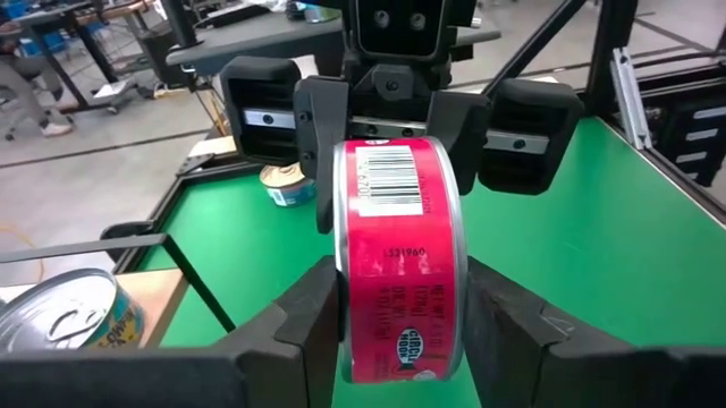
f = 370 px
Tell me the distance from the viewpoint to the surface at <75, 222>. Roughly is fine.
Answer: 7 feet
How far from the camera would you say the surface at <86, 45> is? Roughly is fine.
Answer: 12 feet
Is it the case that the surface at <64, 159> lies farther from the camera than the surface at <82, 39>? (Y/N)
Answer: N
Checking: how far is the surface at <138, 149> from my camera right now? Roughly is fine.
Answer: 10 feet
Out of the surface at <10, 235> and the surface at <237, 322>, which is closer in?
Answer: the surface at <237, 322>
Based on this photo, what's the distance between the surface at <10, 235> and the surface at <86, 45>? Roughly is fine.
Answer: 8 feet
